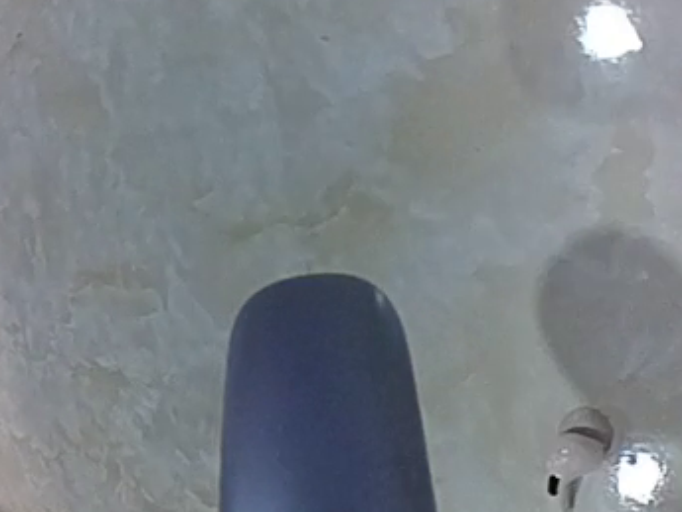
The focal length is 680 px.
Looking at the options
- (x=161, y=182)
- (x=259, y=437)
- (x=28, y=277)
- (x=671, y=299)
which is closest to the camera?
(x=259, y=437)

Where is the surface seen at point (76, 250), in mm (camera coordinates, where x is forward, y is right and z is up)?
(314, -130, 2)

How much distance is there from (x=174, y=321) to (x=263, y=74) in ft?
0.376

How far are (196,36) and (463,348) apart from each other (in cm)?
14.8

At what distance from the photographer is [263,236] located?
241 millimetres

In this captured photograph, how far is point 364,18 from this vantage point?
199 mm

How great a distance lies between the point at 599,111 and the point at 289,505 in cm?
13.7

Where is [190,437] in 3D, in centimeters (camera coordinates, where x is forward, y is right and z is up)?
(29.4, -6.8, -8.3)

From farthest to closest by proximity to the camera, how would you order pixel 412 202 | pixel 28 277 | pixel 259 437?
pixel 28 277
pixel 412 202
pixel 259 437

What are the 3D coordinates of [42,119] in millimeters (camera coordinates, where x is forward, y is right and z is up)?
(311, -150, 67)

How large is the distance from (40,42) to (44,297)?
13.6cm

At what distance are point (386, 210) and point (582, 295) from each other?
0.066 m

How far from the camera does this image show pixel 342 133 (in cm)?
21.3

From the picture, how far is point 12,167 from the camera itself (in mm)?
337

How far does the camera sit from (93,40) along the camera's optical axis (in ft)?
0.902

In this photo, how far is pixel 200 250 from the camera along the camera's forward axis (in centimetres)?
26.2

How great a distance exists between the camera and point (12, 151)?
334mm

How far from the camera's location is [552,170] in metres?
0.178

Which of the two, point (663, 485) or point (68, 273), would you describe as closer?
point (663, 485)

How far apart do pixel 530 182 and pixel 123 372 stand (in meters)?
0.220

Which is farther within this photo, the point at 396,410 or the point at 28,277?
the point at 28,277

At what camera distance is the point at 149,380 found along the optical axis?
0.302 metres

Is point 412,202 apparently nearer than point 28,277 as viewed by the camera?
Yes
